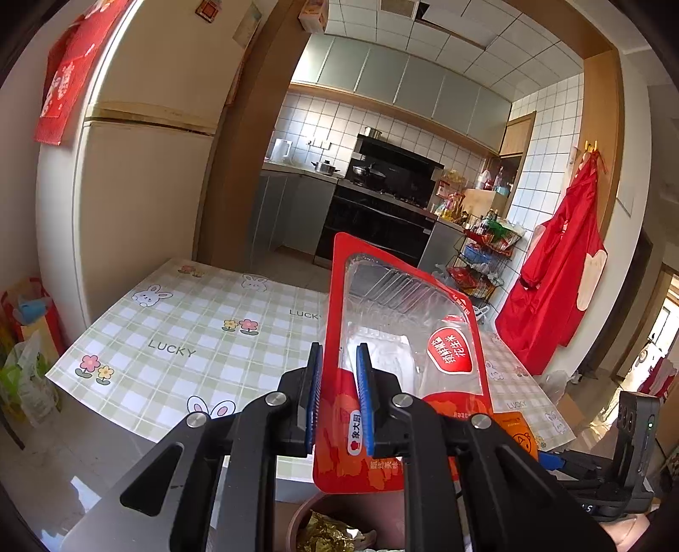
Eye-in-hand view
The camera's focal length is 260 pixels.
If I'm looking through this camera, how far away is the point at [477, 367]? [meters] The depth is 0.149m.
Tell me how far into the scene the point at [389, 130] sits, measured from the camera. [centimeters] Roughly 239.9cm.
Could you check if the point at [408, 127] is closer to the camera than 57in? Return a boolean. false
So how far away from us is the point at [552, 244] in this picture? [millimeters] Somewhere near 858mm.
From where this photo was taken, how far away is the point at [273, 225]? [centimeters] It's 190.5cm away.
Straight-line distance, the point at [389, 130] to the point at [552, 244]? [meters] 2.147m
